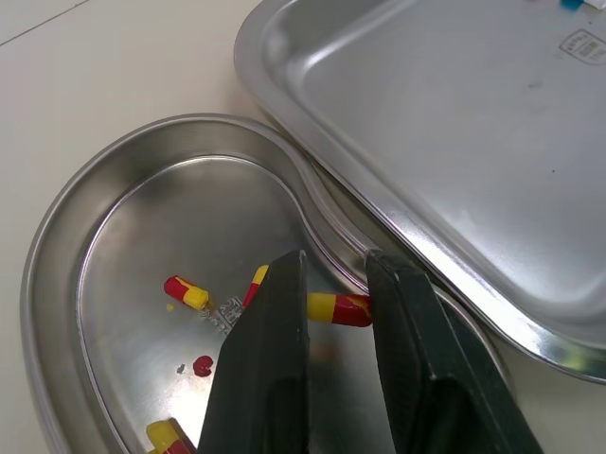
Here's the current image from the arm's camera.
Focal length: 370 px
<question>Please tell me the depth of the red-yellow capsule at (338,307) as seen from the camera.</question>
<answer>3.8 inches</answer>
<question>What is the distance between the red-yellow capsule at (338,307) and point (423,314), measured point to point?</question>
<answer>1.2 inches</answer>
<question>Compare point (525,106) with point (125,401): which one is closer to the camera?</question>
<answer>Point (125,401)</answer>
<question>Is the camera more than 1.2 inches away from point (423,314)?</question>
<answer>Yes</answer>
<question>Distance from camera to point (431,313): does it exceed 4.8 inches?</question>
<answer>No</answer>
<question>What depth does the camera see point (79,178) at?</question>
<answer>5.3 inches</answer>
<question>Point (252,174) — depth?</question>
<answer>6.1 inches</answer>
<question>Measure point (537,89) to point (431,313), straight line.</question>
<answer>6.3 inches</answer>
